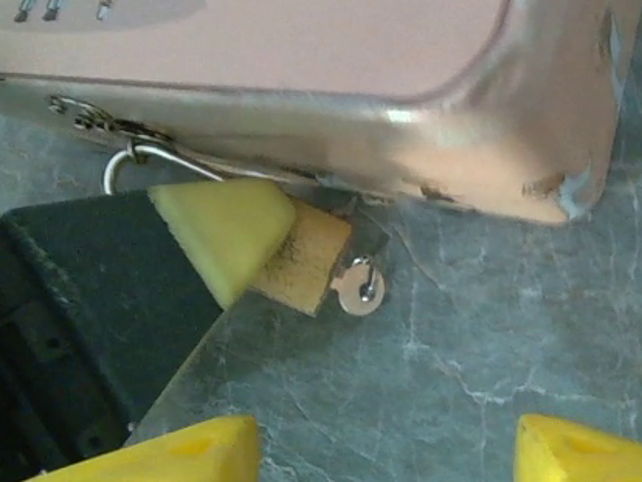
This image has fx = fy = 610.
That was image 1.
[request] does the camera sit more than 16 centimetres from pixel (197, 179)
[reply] yes
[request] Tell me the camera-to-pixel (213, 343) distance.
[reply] 23 centimetres
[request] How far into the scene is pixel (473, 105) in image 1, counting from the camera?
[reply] 10 centimetres
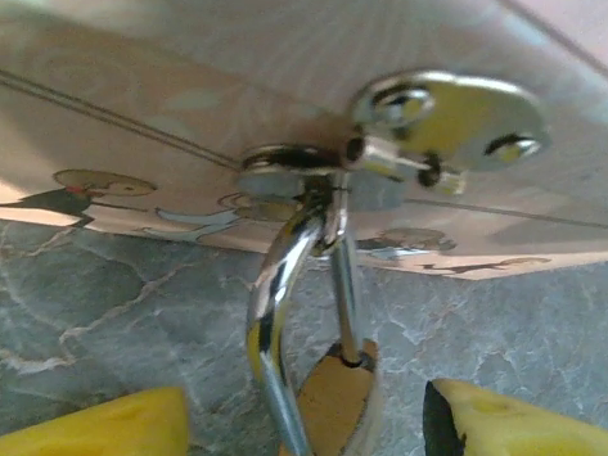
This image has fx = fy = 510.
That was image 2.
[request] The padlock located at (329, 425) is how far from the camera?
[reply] 9 centimetres
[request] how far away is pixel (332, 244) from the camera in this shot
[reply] 7 centimetres
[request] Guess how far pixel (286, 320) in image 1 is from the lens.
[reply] 21 centimetres
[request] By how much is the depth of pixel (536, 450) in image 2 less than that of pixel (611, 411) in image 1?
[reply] 7 centimetres
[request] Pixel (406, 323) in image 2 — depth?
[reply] 15 centimetres
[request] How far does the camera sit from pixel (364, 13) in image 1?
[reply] 11 centimetres
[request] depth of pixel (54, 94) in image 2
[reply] 4 centimetres
